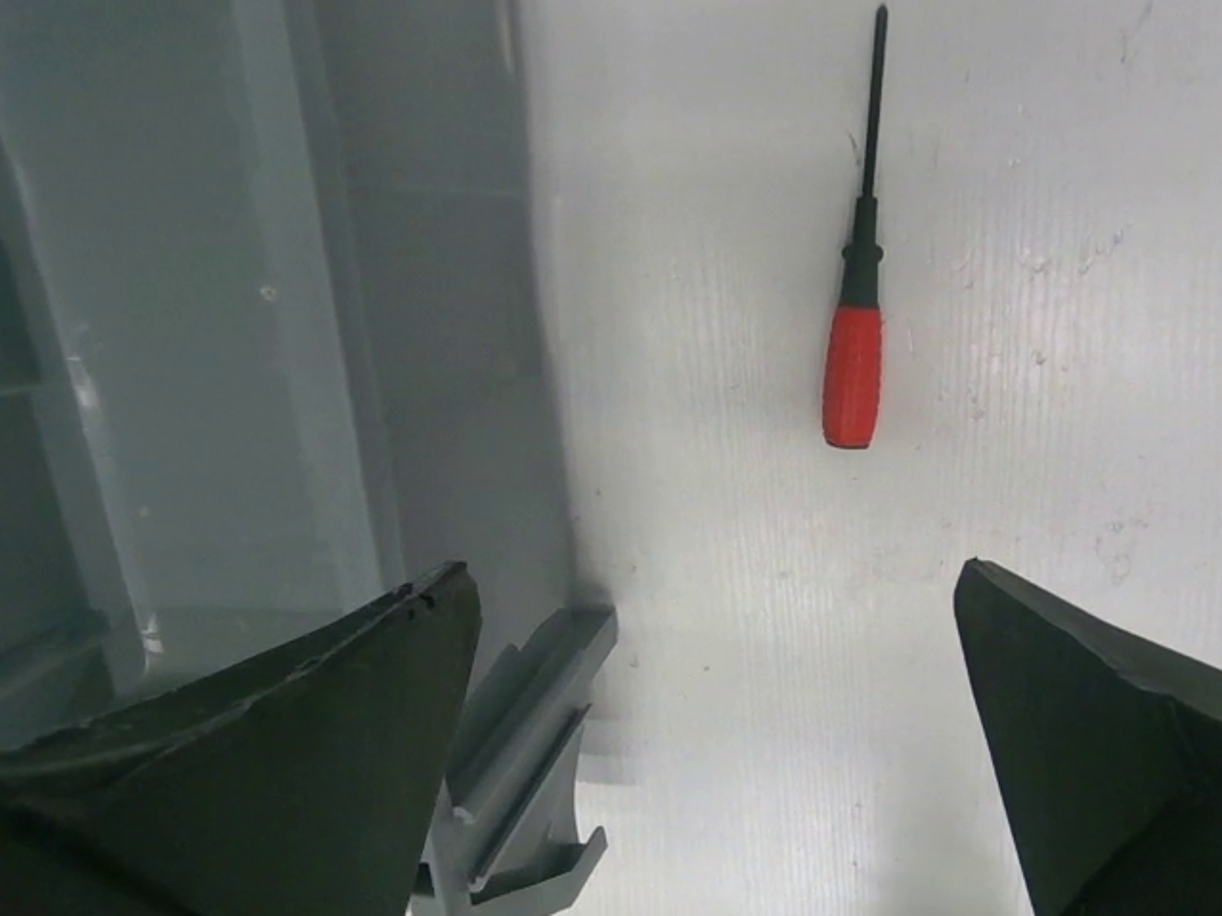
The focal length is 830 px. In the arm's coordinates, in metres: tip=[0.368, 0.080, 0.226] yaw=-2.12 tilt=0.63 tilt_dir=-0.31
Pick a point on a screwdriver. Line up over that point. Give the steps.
Screwdriver: pixel (851, 396)
Spot straight below the gripper: (808, 377)
Offset right in the image: about 0.019 m
Offset up in the image: about -0.005 m
Image right, in the arm's axes = (cos(yaw), sin(yaw)) = (cos(-2.12), sin(-2.12)) = (-0.522, -0.853)
Image up, in the arm's axes = (-sin(yaw), cos(yaw)) = (0.853, -0.522)
Move = offset right * image right + offset up * image up = 0.019 * (-0.522, -0.853) + (-0.005) * (0.853, -0.522) = (-0.014, -0.014) m
Target = tip + move = (0.368, 0.080) + (-0.014, -0.014) = (0.354, 0.066) m
Length of the move = sqrt((-0.014)^2 + (-0.014)^2) = 0.01980 m
Lined up already (within 0.02 m)? 0.01980 < 0.02, so yes
